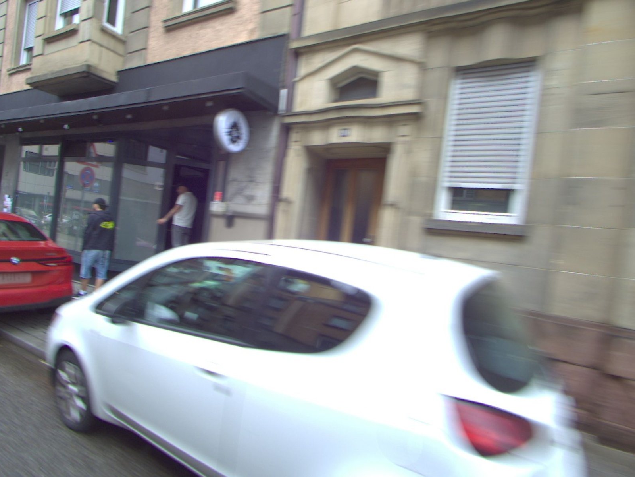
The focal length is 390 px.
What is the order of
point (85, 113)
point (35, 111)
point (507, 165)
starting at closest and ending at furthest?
point (507, 165)
point (85, 113)
point (35, 111)

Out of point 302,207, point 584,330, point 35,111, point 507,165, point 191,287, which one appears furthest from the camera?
point 35,111

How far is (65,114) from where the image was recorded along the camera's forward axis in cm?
714

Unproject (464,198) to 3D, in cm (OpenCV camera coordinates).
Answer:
(183, -47, 501)

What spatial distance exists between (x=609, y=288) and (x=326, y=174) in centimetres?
381

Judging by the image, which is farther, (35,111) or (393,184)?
(35,111)

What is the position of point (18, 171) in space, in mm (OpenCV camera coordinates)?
(-7612, -1652, 9603)

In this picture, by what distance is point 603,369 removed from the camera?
3709mm

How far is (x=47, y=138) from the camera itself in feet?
29.5

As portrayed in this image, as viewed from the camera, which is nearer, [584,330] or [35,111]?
[584,330]

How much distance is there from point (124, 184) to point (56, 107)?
1809 mm

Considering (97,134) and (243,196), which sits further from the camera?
(97,134)

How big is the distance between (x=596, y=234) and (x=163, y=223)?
644cm

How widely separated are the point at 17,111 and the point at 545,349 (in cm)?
1035

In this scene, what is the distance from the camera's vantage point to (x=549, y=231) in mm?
4126

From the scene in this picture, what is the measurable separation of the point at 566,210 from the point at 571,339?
3.94 feet

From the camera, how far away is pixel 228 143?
551 centimetres

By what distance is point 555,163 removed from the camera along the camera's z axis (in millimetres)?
4170

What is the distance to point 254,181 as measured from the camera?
19.2 ft

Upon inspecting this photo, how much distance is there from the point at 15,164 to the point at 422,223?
10475mm

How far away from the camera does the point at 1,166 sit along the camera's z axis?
11058 mm

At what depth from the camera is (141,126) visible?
7.31m

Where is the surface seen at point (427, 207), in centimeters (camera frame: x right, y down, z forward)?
(130, -35, 475)
